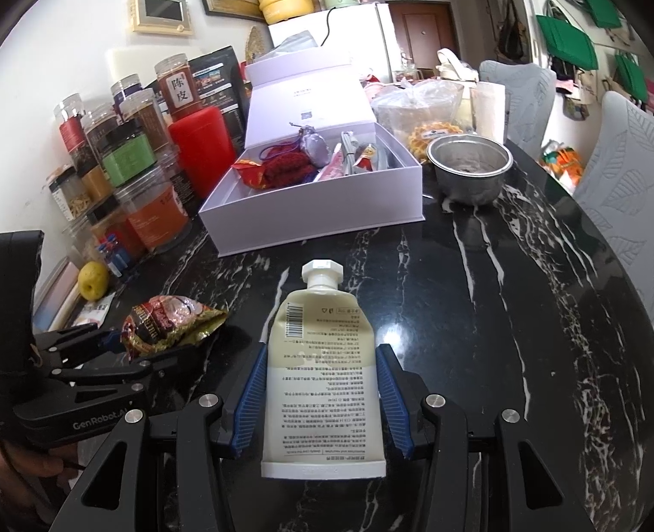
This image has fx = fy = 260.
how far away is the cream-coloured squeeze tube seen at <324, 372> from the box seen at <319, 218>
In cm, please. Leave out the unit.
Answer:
17
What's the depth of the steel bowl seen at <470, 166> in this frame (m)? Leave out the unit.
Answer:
0.28
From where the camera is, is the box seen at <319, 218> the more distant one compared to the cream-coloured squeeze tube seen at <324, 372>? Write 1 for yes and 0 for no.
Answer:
1
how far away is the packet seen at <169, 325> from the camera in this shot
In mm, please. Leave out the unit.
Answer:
153
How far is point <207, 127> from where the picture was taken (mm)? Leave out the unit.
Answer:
346
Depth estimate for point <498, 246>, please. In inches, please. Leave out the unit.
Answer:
8
